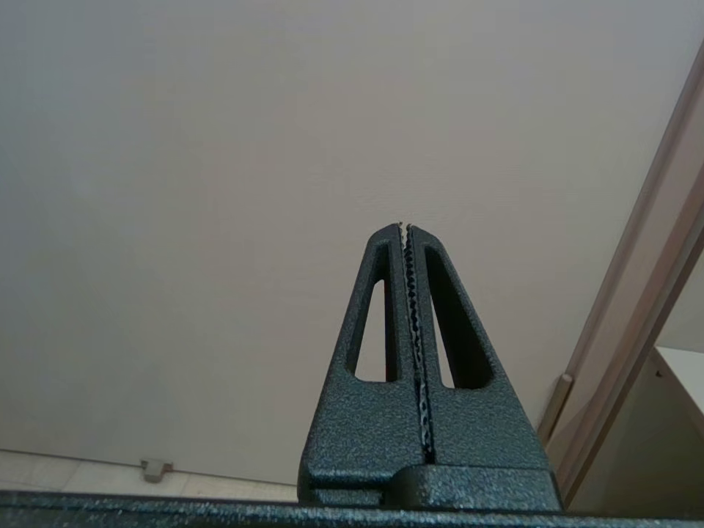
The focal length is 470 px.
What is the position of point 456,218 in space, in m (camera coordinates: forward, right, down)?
(0.529, 0.116, -0.050)

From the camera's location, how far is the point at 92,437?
2.536 ft

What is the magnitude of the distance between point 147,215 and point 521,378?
51.6 cm

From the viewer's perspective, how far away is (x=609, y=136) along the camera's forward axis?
1.542ft

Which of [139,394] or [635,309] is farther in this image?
[139,394]

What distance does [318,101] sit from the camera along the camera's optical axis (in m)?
0.48

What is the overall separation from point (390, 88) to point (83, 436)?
0.73 meters

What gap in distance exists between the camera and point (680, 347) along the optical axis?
543 mm

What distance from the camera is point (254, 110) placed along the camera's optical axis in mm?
496

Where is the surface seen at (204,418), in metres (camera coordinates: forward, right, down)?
(0.722, -0.225, 0.236)

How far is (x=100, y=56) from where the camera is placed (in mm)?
487

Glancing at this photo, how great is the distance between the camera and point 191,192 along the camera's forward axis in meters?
0.55

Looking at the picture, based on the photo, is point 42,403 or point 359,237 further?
point 42,403

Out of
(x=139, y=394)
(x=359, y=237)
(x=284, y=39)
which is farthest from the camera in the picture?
(x=139, y=394)

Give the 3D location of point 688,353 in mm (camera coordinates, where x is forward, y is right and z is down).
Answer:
(542, 390, 104)

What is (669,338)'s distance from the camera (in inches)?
21.24

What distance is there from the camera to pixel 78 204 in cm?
57.1

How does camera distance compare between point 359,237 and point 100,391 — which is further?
point 100,391

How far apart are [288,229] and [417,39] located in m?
0.24

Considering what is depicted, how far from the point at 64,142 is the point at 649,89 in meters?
0.62

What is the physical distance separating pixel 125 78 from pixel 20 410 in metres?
0.59

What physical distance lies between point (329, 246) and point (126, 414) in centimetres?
45.0

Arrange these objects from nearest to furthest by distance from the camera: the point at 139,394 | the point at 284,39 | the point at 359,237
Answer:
the point at 284,39, the point at 359,237, the point at 139,394
